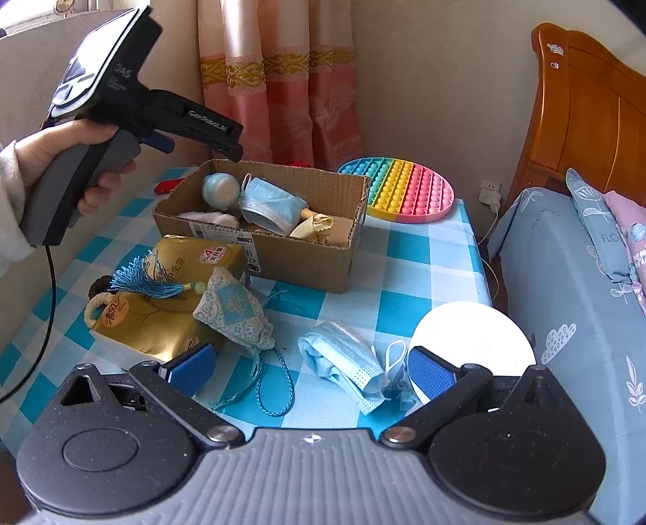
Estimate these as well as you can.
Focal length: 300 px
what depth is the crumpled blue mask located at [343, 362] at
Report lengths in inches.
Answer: About 8.3 in.
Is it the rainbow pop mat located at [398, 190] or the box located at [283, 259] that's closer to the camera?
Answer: The box.
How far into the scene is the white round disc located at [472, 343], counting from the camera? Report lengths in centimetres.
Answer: About 18.1 cm.
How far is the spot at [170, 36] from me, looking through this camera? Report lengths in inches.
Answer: About 15.8 in.
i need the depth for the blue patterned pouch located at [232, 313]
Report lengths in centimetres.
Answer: About 22.3 cm.
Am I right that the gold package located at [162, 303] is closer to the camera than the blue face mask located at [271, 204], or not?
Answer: Yes.
